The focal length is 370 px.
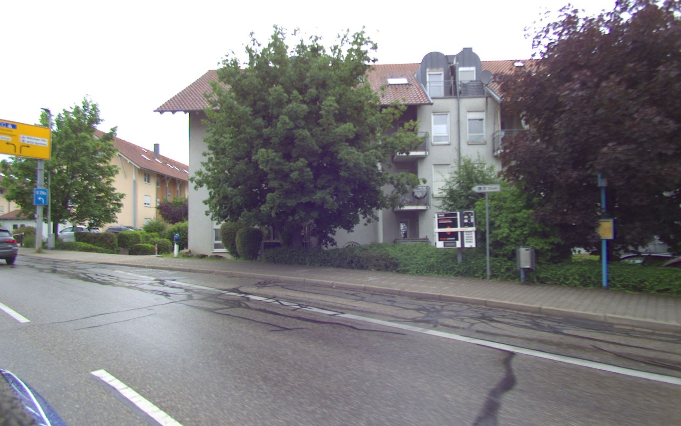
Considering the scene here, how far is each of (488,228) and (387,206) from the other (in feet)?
13.6

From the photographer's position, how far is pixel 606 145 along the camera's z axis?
28.1 feet

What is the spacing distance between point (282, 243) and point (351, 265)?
737cm

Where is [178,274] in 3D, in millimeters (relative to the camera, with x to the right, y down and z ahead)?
(-5697, 2080, 12965)

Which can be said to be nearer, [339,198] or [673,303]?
[673,303]

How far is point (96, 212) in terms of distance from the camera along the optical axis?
25.7 meters

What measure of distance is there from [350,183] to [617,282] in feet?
25.6

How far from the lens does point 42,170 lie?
24.9 m

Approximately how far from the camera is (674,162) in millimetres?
8142

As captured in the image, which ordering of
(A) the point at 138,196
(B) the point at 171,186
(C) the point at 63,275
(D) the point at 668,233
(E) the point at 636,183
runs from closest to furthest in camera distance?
(E) the point at 636,183, (D) the point at 668,233, (C) the point at 63,275, (A) the point at 138,196, (B) the point at 171,186

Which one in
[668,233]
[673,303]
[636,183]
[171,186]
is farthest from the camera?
[171,186]

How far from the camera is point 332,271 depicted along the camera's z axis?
41.4 feet

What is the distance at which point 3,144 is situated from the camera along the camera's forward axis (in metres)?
19.4

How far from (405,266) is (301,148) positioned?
4.89 m

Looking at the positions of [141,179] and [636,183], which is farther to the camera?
[141,179]

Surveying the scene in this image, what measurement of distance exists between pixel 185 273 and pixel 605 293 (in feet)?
40.0

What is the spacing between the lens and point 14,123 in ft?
65.3

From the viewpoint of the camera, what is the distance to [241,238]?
16.0 metres

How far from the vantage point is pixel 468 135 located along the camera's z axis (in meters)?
20.2

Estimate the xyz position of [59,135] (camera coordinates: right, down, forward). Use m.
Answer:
(-19.88, -5.34, 26.00)

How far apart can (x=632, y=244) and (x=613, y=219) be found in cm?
126

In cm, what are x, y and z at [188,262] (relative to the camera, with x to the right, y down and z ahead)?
(-656, 208, 1599)

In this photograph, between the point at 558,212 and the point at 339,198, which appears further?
the point at 339,198
